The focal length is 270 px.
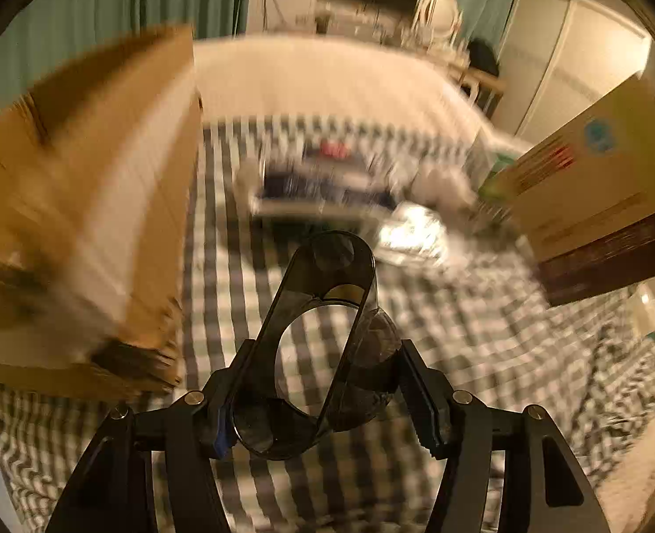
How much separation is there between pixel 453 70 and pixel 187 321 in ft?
5.83

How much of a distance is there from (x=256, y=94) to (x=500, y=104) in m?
2.51

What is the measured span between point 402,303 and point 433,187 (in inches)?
5.09

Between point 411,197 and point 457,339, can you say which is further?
point 411,197

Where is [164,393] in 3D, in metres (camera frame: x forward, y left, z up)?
(0.129, 0.098, -0.076)

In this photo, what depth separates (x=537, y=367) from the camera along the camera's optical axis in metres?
0.17

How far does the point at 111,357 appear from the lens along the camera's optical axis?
9.0 centimetres

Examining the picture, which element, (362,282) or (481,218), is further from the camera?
(481,218)

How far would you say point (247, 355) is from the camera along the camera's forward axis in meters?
0.09

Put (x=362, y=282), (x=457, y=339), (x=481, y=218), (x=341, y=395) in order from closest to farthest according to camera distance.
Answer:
(x=341, y=395), (x=362, y=282), (x=457, y=339), (x=481, y=218)

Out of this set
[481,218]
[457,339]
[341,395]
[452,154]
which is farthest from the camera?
[452,154]

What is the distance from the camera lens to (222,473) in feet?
0.37

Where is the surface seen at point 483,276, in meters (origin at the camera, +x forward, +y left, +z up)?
(0.221, -0.144, -0.009)

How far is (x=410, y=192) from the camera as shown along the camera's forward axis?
10.51 inches

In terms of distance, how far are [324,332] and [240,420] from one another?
9.3 centimetres

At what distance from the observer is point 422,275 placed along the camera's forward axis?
0.22 metres

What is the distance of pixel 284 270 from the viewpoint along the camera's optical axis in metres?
0.19

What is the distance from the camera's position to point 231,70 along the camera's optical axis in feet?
1.02

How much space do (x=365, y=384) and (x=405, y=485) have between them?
10.4 centimetres

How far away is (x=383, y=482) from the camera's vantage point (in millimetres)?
126

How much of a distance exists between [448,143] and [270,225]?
0.914 ft

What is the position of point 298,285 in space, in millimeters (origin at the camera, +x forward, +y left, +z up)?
(116, 13, -8)

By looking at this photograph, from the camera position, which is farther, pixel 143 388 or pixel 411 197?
pixel 411 197
